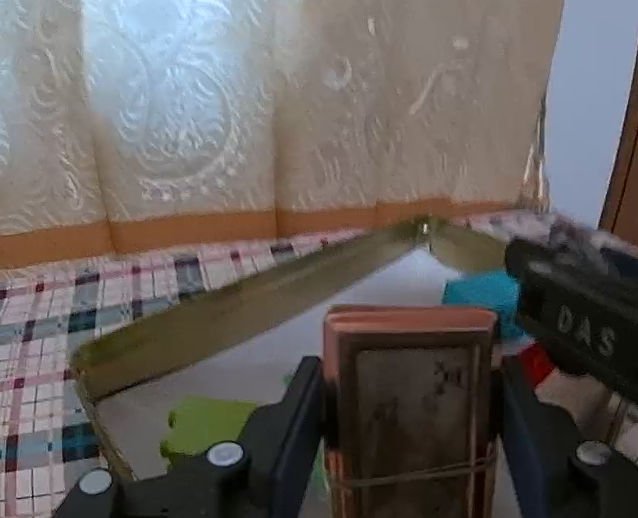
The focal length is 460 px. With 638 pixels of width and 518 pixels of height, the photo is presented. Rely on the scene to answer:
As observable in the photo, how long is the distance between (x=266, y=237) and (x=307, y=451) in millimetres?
422

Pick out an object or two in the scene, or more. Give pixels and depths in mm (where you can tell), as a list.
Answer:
- copper-pink box (412, 432): 100 mm
- green block (205, 425)
- gold-rimmed tray (246, 318)

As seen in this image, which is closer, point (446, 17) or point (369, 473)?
point (369, 473)

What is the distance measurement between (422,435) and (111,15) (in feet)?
1.41

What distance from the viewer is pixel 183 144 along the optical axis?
43.5 centimetres

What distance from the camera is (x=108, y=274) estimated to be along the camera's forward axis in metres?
0.42

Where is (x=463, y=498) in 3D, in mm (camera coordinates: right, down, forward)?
(32, 59, 95)

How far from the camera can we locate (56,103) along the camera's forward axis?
1.224 ft

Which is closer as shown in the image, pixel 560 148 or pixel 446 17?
pixel 446 17

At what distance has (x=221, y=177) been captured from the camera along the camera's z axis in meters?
0.46

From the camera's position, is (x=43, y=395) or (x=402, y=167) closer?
(x=43, y=395)

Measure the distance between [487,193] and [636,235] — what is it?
0.57 m

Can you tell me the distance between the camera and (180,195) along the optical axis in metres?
0.46

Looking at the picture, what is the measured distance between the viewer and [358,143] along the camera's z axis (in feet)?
1.60

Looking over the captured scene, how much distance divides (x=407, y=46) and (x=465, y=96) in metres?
0.10

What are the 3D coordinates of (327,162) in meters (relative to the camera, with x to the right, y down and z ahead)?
(0.008, -0.105, 0.488)

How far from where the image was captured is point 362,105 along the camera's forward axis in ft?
1.54

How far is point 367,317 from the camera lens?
0.11 m
